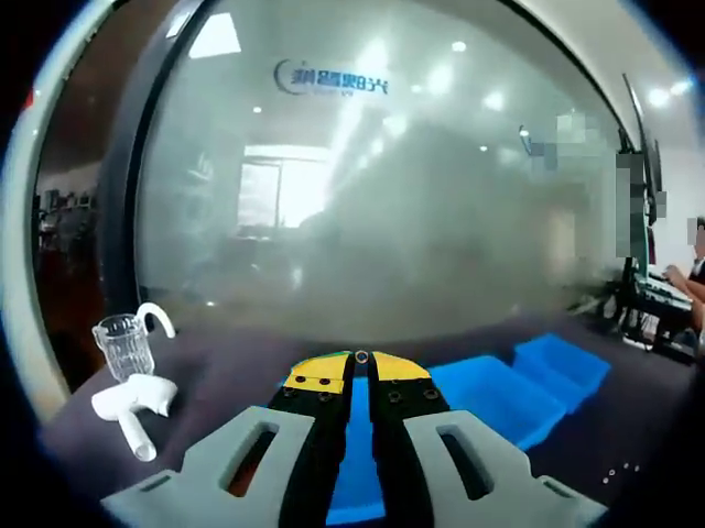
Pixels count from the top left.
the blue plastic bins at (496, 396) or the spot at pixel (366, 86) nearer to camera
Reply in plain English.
Checking the blue plastic bins at (496, 396) against the spot at pixel (366, 86), the one with less depth is the blue plastic bins at (496, 396).

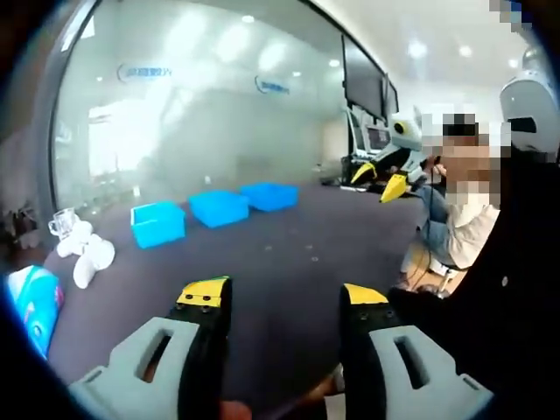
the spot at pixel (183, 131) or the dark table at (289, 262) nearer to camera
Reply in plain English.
Checking the spot at pixel (183, 131) against the dark table at (289, 262), the one with less depth is the dark table at (289, 262).

